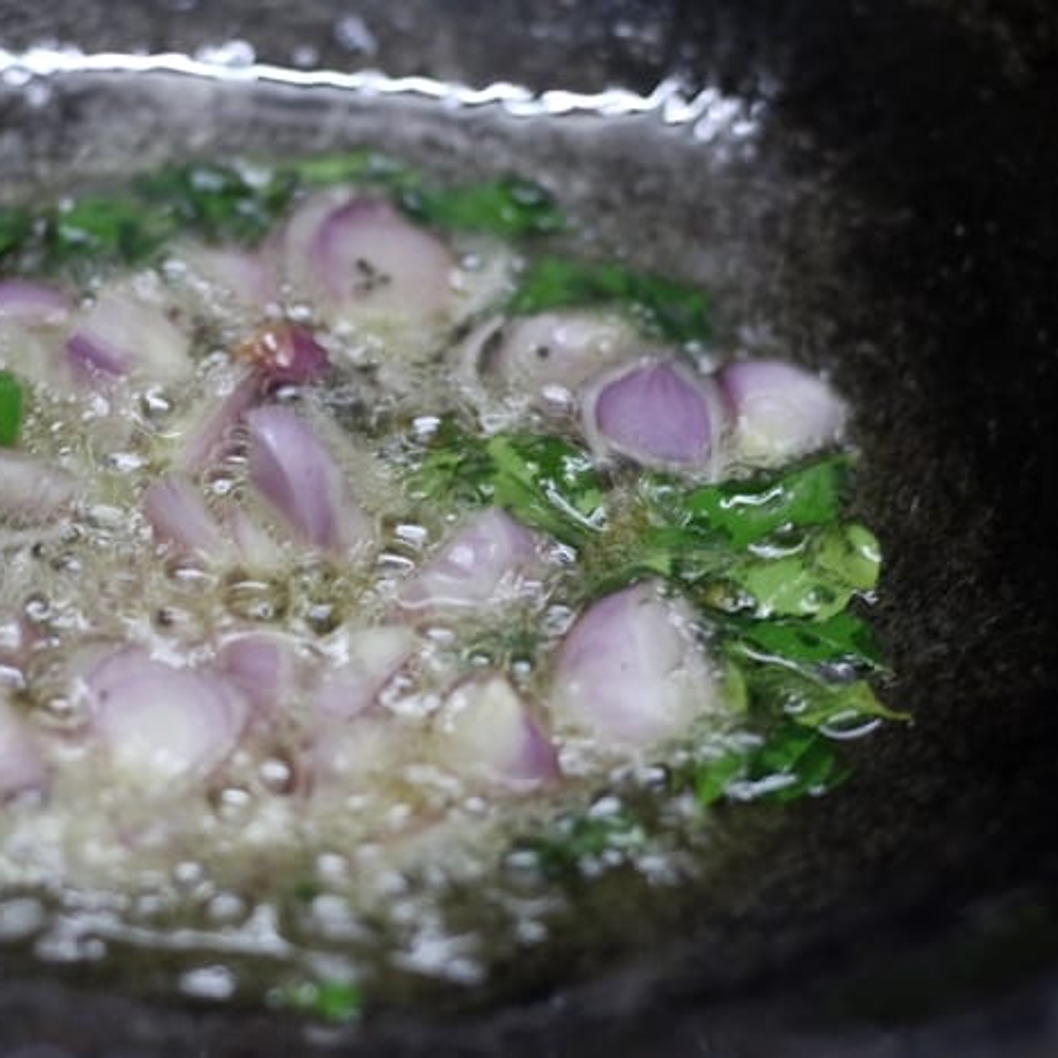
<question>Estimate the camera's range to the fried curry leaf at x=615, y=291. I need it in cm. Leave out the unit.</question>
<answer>51</answer>
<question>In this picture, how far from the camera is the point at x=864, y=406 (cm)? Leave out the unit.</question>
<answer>48</answer>
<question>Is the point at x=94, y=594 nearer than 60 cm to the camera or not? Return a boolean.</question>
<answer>True</answer>
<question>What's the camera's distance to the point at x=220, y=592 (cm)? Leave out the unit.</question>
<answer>44</answer>
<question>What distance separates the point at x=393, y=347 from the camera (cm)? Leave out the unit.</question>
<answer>49</answer>
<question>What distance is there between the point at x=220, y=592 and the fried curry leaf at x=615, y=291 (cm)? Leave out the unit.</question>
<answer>10</answer>
